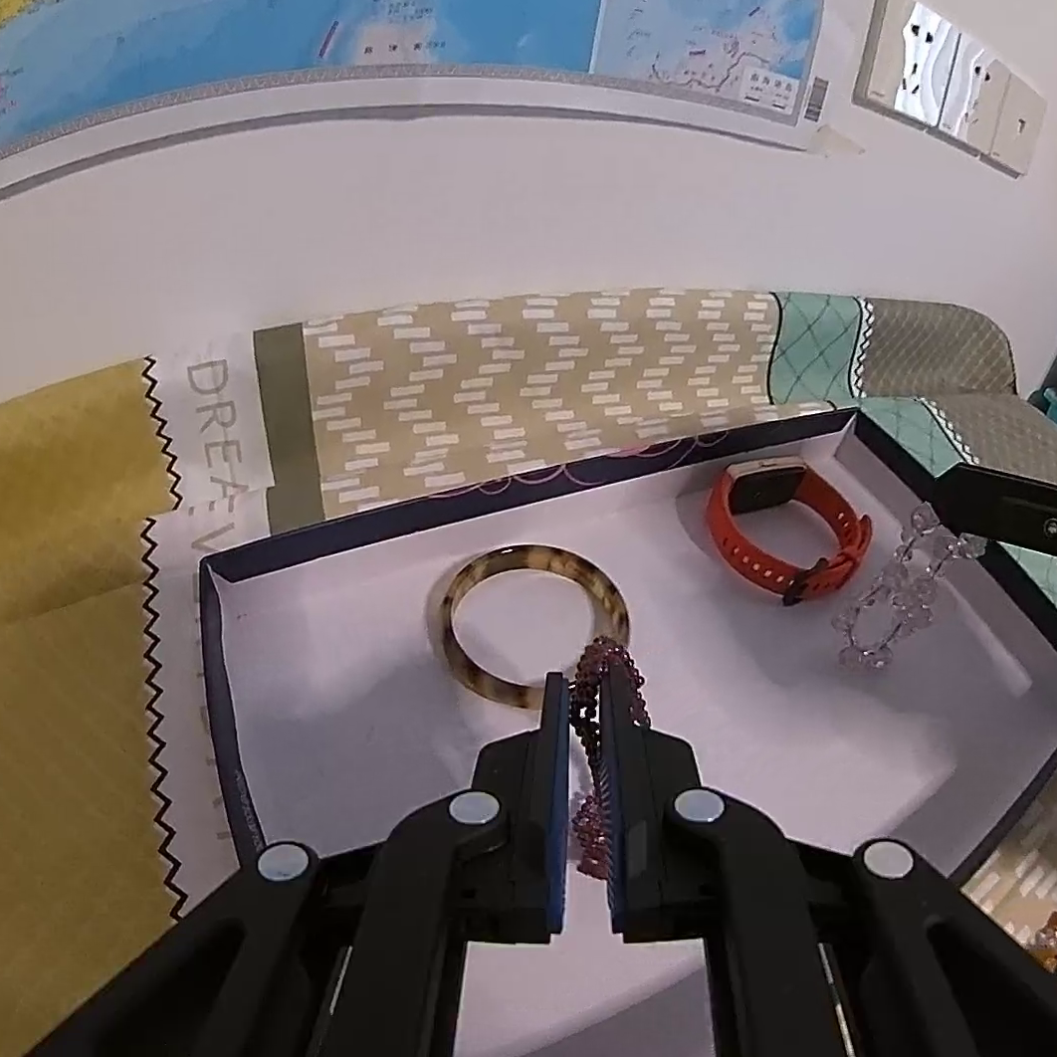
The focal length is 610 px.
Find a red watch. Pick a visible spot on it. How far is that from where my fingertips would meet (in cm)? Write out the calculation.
Where the fingertips would meet: pixel (576, 697), depth: about 13.1 cm
Red watch: pixel (772, 482), depth: about 25.3 cm
Ahead = object depth - fingertip depth = 25.3 - 13.1 = 12.2 cm
Right of the fingertips: about 8.4 cm
Down from the fingertips: about -5.9 cm
Distance = sqrt(ahead^2 + right^2 + down^2) = sqrt(12.2^2 + 8.4^2 + (-5.9)^2) = 15.9 cm
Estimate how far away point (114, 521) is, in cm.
20.8
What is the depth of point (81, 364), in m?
0.20
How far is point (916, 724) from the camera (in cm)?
19.4
